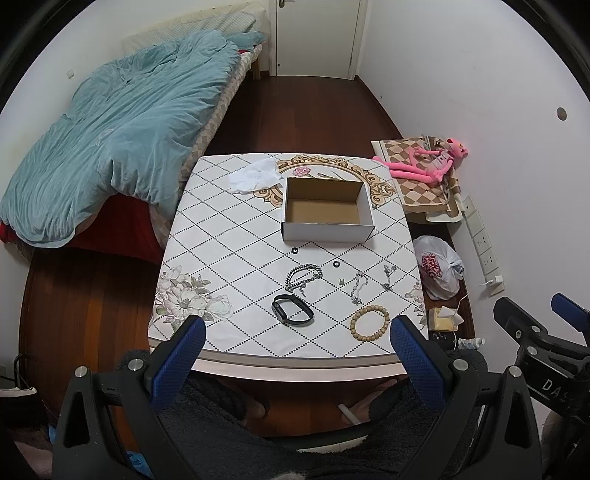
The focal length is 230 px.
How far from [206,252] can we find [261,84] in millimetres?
2118

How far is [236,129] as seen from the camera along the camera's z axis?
1.36 m

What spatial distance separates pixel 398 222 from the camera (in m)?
0.51

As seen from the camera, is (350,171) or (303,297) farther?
(350,171)

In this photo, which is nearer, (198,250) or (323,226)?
(323,226)

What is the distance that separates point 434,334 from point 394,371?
22.43 inches

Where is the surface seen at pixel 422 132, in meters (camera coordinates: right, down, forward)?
(0.741, -0.692, 1.047)

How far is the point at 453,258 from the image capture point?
767 mm

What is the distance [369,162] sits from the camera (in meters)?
0.60

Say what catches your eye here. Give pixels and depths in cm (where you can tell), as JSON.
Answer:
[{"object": "teal duvet", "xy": [111, 140]}, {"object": "crumpled white tissue", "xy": [254, 177], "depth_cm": 54.3}, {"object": "silver chain bracelet", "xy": [303, 277]}, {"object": "black band", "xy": [292, 309]}, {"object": "open cardboard box", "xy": [326, 210], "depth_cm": 50.8}, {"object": "patterned table", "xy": [228, 250], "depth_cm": 45.4}]

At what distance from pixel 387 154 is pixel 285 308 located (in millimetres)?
920

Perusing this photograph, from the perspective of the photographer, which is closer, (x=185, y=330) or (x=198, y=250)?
(x=185, y=330)

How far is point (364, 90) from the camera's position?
1761 millimetres

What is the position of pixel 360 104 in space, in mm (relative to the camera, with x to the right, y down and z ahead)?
(561, -1280, 1633)

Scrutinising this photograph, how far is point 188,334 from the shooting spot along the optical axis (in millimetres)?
91

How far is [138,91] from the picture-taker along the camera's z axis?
710 millimetres

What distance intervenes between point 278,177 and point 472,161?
0.84m

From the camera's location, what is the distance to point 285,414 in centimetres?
64.8
